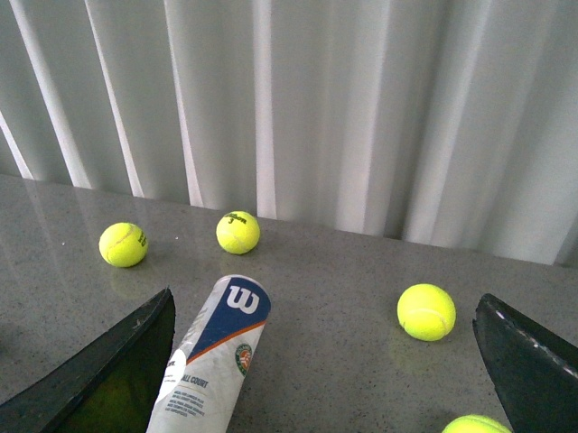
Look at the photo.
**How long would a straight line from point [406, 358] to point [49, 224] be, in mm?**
647 mm.

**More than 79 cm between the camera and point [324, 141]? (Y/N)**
N.

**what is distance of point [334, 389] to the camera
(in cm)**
38 cm.

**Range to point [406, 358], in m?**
0.42 m.

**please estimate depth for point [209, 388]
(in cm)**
31 cm.

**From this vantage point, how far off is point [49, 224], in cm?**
66 cm.

